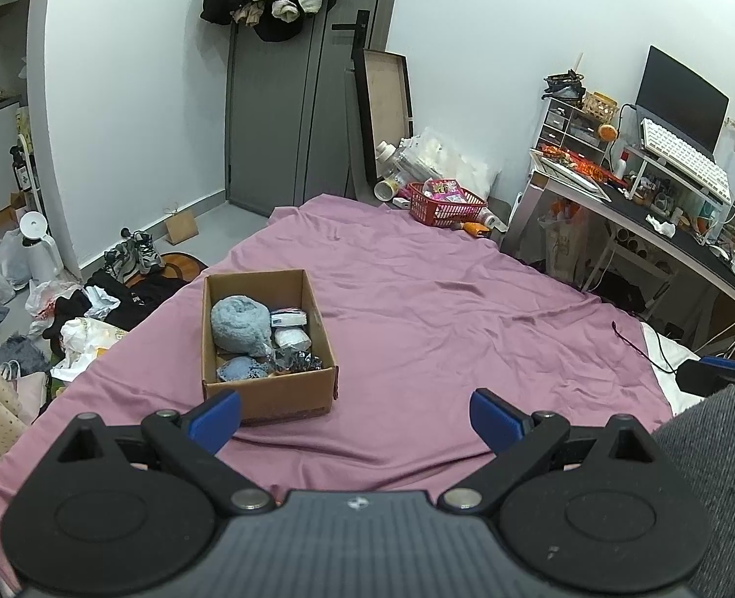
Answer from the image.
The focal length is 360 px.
> How far does the rolled light-blue fluffy cloth located at <240, 324> lie from the point of view of this shot?
It's roughly 47.1 cm from the lens.
> which one closer to camera, the cardboard box located at <283, 399> or the desk located at <633, 214>?
That's the cardboard box.
> What distance is the spot at <155, 172> from the camera at?
The depth is 133.1 cm.
> What's the z-distance of the red basket located at <446, 206> from the camera?
Around 91.0 cm.
> Measure the purple bedsheet located at <434, 322> to the cardboard box located at <283, 399>, straight line.
The distance is about 31.5 cm.
> How much more distant than the purple bedsheet located at <434, 322> is the spot at <501, 196>?
Just about 62.9 cm.
